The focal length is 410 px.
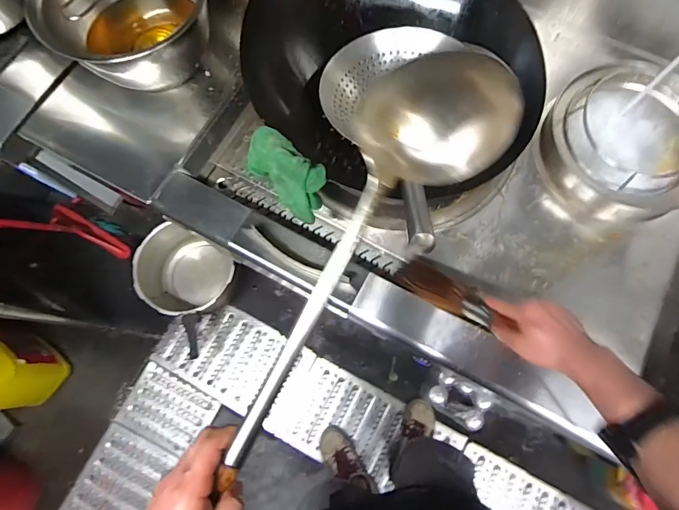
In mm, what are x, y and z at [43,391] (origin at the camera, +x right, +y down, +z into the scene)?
(-951, 440, 1370)

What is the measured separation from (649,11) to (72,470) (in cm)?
213.4

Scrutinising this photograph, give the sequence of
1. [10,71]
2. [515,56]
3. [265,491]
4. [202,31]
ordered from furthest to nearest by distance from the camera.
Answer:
[265,491] > [10,71] > [202,31] > [515,56]

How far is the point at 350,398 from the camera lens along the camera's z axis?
145.6 cm

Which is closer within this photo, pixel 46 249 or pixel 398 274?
pixel 398 274

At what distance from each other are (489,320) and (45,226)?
1489mm

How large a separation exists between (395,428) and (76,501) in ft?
3.446

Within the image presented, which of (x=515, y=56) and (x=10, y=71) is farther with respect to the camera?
(x=10, y=71)

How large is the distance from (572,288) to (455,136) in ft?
1.654

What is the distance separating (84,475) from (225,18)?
1.440 m

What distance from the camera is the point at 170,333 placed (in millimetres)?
1504

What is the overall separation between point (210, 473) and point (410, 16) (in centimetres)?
80.4

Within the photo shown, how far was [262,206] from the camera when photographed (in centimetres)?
79.2

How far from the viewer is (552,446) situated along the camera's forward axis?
1.390 metres

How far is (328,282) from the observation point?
14.87 inches

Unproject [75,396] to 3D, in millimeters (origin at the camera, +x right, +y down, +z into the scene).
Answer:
(-918, 491, 1477)

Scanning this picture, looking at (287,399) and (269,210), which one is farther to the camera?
(287,399)

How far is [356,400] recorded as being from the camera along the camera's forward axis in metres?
1.455

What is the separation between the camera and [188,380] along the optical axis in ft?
4.835

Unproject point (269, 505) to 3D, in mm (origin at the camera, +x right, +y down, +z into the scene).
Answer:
(-229, 824, 1377)

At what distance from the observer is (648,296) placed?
28.91 inches

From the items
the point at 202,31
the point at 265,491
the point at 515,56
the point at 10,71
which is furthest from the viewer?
the point at 265,491

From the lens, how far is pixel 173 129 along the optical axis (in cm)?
82.7
